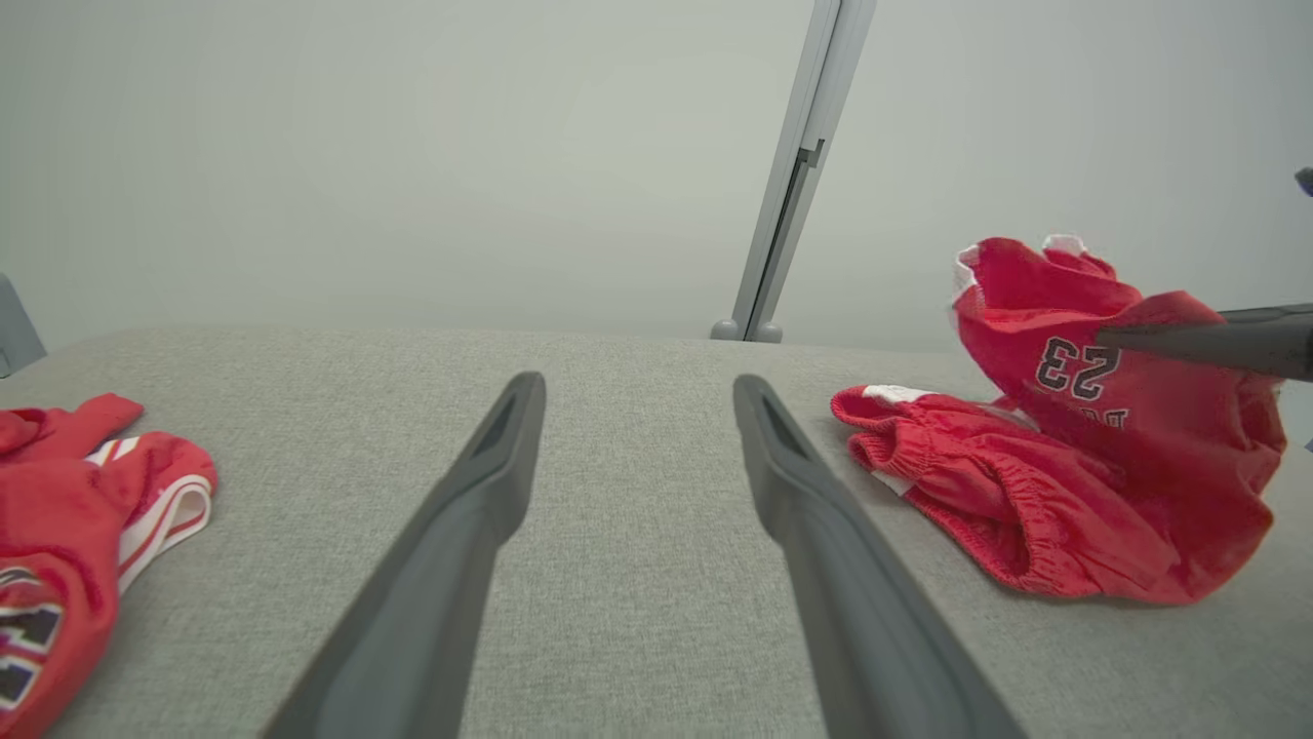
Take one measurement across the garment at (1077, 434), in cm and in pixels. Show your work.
True span ≈ 15.7 cm
Edges: (974, 557), (1193, 299)
Span in the image = √((1193 − 974)² + (557 − 299)²) = 338 px
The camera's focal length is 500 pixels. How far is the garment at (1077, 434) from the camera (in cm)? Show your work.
Distance from the camera = focal length × true span / span in the image = 500 × 15.7 / 338 = 23.2 cm
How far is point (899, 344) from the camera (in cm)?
79.9
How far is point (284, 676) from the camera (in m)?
0.167
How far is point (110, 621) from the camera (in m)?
0.154
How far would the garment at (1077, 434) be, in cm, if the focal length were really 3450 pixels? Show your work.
Distance from the camera = focal length × true span / span in the image = 3450 × 15.7 / 338 = 160.3 cm
